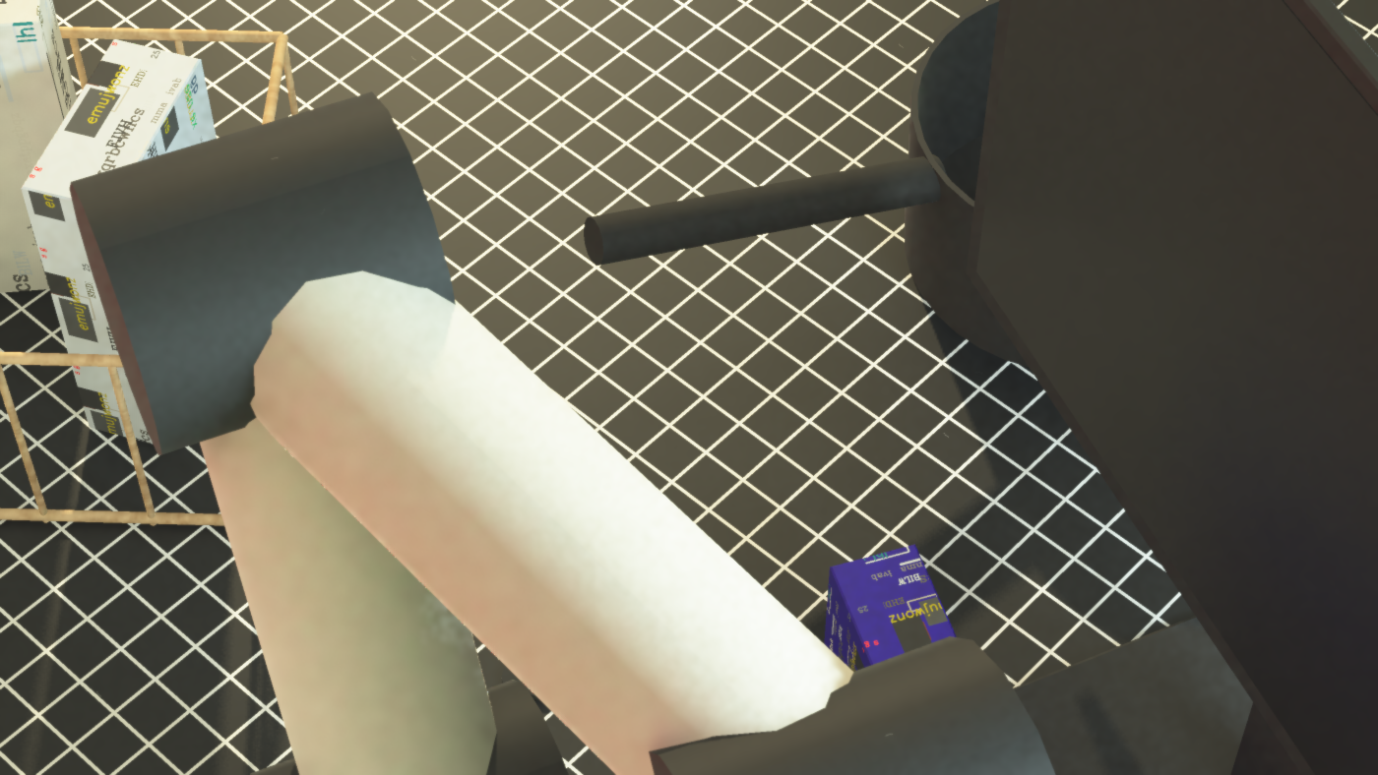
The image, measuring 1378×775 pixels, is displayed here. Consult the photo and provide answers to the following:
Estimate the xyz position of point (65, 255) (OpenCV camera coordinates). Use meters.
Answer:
(-0.267, -0.057, 1.184)

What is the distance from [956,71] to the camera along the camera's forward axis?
1.34 meters

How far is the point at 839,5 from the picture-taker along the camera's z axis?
1.46 metres

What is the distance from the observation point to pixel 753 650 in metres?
0.81

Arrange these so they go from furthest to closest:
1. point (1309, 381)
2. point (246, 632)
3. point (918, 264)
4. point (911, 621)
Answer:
point (918, 264)
point (246, 632)
point (911, 621)
point (1309, 381)

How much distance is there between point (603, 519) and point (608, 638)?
37 mm

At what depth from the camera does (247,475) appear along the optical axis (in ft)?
2.94

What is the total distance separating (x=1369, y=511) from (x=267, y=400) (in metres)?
0.37

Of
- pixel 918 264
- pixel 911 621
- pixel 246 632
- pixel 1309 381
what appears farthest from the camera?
pixel 918 264

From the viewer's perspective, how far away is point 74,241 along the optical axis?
1.17 m

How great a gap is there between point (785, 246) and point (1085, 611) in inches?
9.81

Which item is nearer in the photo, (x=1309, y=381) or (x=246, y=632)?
(x=1309, y=381)

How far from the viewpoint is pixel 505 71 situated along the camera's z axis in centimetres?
143.0

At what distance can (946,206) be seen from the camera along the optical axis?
1266 millimetres

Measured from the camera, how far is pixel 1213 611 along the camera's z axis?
1.08 m

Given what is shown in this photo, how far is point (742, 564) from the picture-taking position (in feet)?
4.07

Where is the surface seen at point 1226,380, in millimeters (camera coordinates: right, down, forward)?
(196, -3, 1004)

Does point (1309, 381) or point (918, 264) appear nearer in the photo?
point (1309, 381)

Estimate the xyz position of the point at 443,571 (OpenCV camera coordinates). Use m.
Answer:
(-0.075, 0.056, 0.840)

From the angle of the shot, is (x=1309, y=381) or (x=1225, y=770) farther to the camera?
(x=1225, y=770)

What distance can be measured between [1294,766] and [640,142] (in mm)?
493

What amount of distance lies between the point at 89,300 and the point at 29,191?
0.223 ft

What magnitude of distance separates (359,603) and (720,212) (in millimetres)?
362
